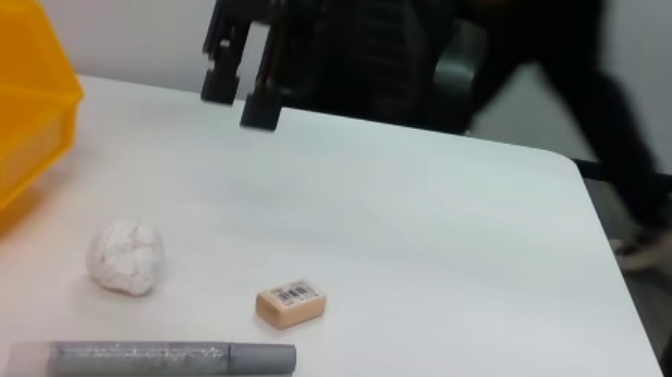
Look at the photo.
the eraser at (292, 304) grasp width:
2.3 cm
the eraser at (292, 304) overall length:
3.6 cm
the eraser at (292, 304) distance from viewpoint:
47.5 cm
